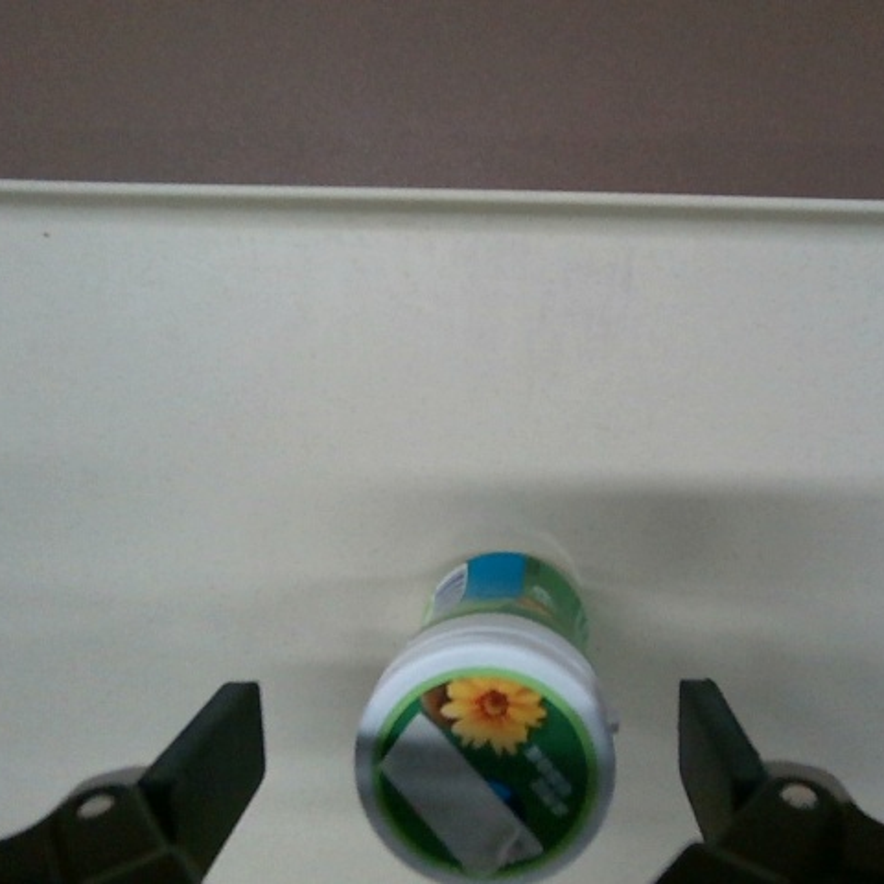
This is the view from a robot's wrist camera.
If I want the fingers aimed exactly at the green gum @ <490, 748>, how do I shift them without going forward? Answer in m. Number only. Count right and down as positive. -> (0.004, 0.003)
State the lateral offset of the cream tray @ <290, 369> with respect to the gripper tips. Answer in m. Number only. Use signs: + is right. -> -0.063
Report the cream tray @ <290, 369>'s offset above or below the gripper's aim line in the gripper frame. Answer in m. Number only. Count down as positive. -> -0.067
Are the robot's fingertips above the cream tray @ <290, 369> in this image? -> no
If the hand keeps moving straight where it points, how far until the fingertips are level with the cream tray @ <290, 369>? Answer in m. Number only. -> 0.077
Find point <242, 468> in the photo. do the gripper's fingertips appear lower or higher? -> lower
